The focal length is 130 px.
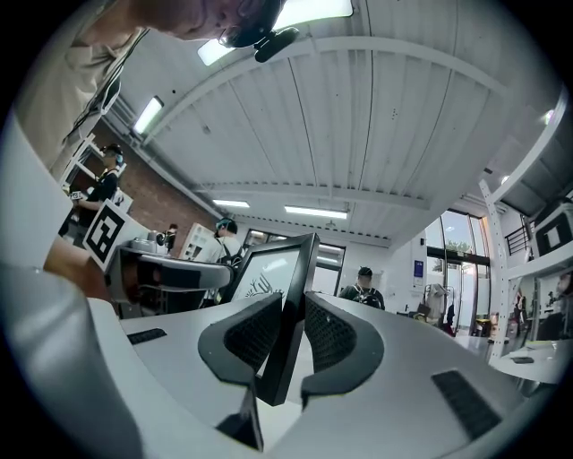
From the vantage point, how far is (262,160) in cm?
222.6

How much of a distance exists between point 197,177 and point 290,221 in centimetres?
315.7

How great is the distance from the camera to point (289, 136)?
1.660 metres

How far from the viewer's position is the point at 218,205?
4635 mm

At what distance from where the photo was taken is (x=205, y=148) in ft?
7.213

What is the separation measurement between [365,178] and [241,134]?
2.061 m

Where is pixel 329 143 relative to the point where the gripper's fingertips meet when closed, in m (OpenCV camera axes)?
(0.497, -1.168, 1.479)

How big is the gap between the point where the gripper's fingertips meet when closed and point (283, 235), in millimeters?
4469

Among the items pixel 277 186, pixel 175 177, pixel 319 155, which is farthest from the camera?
pixel 175 177

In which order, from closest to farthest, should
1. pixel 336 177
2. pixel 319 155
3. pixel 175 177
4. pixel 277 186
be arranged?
pixel 319 155, pixel 336 177, pixel 277 186, pixel 175 177

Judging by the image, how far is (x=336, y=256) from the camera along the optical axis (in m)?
4.009

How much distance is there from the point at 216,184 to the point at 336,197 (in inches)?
125.66

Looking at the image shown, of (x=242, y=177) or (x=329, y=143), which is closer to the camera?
(x=329, y=143)

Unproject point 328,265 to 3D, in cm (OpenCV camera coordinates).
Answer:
(107.8, 113.1, 397.6)

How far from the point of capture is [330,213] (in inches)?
95.66

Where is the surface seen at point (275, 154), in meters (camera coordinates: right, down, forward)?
(-0.281, -1.198, 2.030)

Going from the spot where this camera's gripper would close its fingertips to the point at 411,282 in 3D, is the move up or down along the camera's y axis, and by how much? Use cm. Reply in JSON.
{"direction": "down", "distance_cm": 141.1}

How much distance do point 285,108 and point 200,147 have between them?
1982 millimetres

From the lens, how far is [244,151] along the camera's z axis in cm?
210.0

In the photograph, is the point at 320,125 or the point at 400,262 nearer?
the point at 320,125

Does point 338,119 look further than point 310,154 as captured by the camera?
No

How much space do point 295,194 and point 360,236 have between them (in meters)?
2.438

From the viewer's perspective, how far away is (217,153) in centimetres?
228.9

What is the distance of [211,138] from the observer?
1.944 m

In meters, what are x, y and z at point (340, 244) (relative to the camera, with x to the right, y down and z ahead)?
(1.481, 0.484, 4.040)

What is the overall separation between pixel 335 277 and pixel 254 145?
3.810 m

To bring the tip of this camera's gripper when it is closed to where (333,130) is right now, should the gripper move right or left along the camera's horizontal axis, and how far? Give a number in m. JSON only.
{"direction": "right", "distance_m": 0.501}
